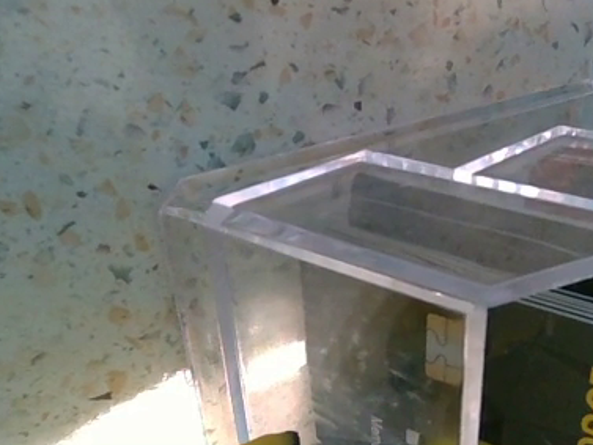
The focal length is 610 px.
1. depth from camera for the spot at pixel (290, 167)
3.9 in
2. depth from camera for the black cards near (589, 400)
3.0 in
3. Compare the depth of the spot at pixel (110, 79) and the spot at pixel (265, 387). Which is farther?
the spot at pixel (265, 387)
